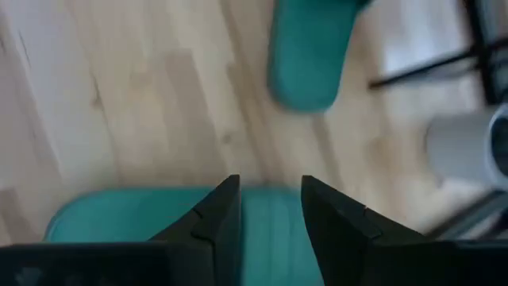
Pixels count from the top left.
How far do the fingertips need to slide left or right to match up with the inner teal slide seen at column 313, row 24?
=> 0.056m right.
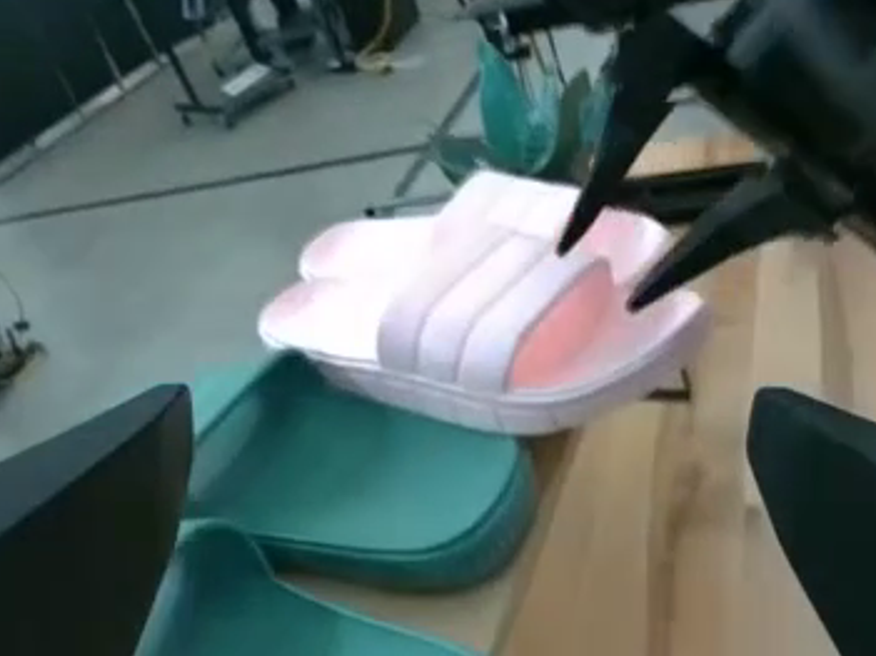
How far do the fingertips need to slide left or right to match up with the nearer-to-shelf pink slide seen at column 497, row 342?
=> 0.031m right.
